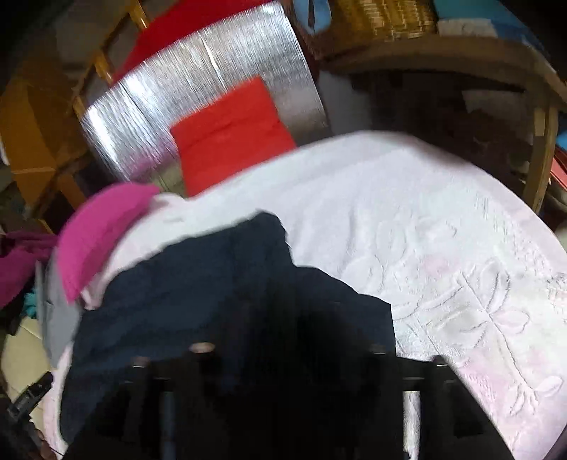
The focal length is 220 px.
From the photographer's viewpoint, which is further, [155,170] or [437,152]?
[155,170]

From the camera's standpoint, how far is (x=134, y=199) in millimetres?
458

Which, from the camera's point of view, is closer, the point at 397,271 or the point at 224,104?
the point at 397,271

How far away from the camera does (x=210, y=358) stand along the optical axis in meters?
0.072

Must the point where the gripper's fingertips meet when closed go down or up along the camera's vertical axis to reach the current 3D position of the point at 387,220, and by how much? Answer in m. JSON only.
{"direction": "up", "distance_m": 0.071}

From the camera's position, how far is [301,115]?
813 mm

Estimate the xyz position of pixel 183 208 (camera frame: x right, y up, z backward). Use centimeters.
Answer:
(-29.6, 11.3, -57.3)

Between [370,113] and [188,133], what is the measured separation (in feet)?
2.706

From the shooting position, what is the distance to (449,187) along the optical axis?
0.253 meters

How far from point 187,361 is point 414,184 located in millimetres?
350

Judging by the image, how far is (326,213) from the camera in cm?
31.2

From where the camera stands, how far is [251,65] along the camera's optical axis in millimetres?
637

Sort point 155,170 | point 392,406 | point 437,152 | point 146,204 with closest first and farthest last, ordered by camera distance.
point 392,406 < point 437,152 < point 146,204 < point 155,170

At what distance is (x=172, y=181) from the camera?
887 millimetres

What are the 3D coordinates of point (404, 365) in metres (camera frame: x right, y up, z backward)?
(0.046, -0.046, -0.067)

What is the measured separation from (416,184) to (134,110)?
3.421 ft

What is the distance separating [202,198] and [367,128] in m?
0.832

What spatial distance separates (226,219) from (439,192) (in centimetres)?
38.1

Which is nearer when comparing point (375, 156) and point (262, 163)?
point (375, 156)

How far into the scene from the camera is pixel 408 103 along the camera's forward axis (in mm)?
637

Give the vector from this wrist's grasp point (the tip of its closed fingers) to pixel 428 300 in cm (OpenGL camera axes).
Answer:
(13.2, -1.3, -4.0)

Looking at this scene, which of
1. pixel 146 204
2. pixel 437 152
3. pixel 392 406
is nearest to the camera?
pixel 392 406

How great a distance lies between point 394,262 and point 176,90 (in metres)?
0.967

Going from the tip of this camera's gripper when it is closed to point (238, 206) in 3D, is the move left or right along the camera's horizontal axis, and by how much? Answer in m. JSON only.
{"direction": "left", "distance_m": 0.101}

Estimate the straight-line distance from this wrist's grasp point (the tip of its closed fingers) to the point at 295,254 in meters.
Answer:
0.152

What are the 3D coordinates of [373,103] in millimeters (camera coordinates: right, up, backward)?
(414, 687, -815)

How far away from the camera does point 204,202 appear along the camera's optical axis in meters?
0.545
